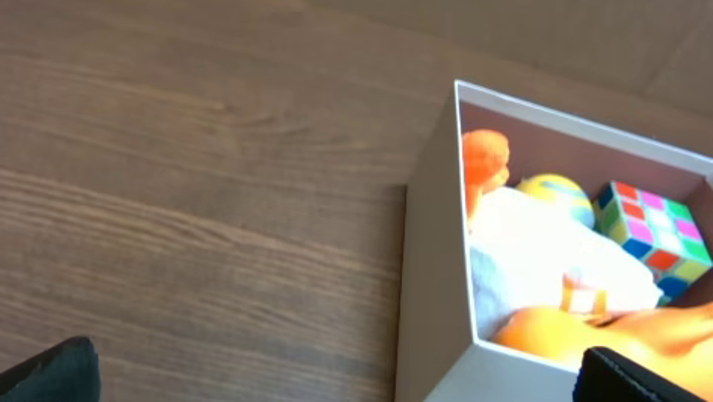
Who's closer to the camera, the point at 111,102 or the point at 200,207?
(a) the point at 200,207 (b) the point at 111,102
(a) the point at 200,207
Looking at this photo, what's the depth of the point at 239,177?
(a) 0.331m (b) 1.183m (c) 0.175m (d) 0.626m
(a) 0.331m
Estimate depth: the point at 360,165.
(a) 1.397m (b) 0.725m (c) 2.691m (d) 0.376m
(d) 0.376m
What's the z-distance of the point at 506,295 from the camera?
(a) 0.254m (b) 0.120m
(a) 0.254m
